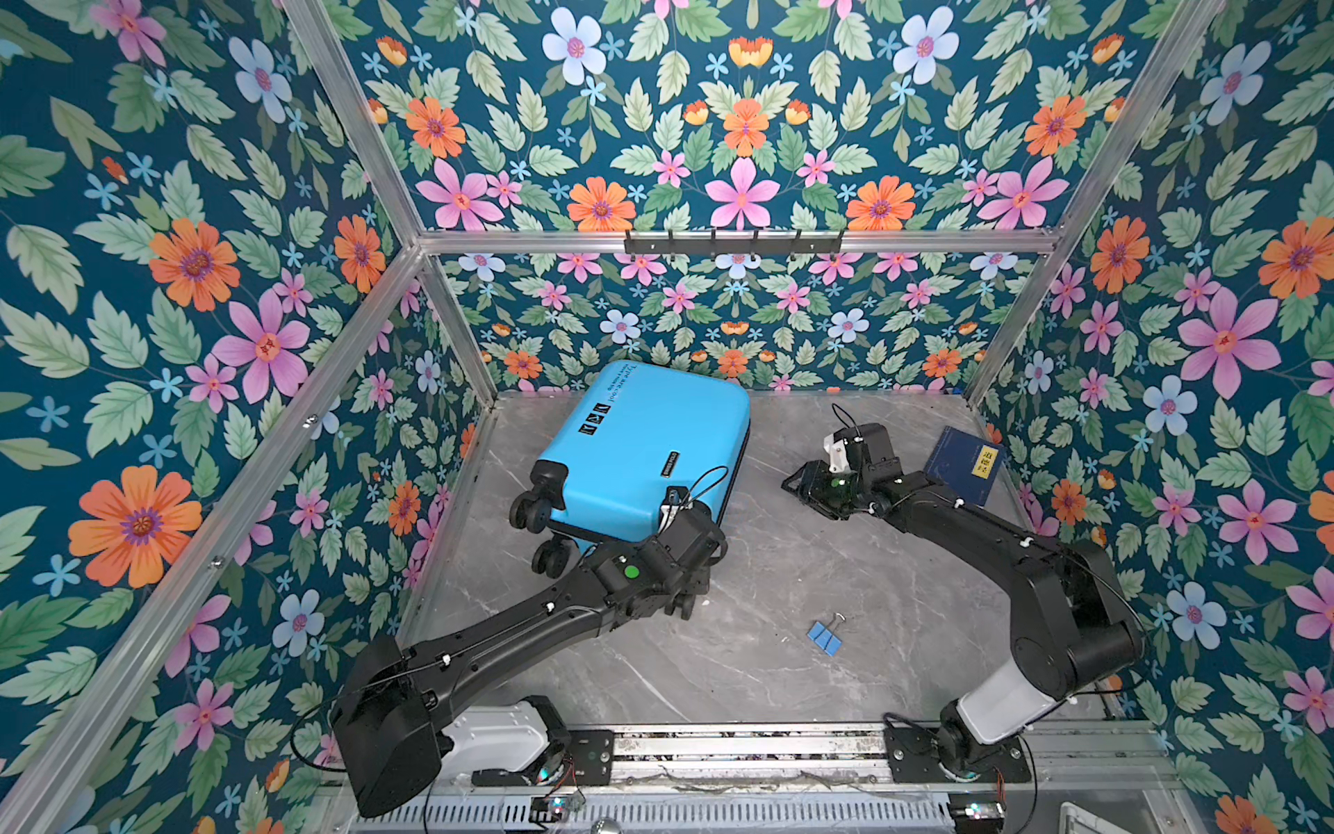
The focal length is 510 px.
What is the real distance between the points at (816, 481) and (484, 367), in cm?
83.1
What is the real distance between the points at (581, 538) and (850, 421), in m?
0.663
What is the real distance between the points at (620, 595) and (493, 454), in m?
0.716
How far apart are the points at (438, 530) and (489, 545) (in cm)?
15.7
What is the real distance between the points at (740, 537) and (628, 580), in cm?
47.9
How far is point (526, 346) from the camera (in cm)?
115.2
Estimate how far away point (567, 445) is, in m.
0.866
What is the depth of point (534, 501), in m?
0.796
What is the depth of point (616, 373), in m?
0.977
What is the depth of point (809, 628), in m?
0.869
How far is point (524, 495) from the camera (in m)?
0.807
